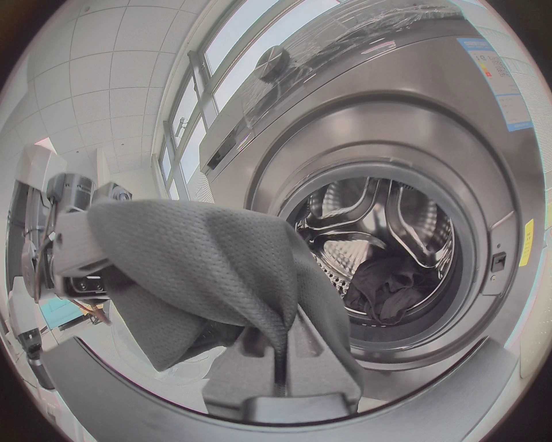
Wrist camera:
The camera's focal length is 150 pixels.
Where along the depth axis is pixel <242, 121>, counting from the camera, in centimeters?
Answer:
Looks like 21.3 cm.
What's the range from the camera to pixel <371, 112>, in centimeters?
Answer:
12.1 cm from the camera.
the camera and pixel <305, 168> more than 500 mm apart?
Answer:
no
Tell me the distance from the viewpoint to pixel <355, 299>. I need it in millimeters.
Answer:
Roughly 300 mm.
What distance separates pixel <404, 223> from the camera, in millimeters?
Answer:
Approximately 338 mm.
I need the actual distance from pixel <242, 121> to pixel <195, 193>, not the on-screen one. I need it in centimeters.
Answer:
I get 218.6 cm.
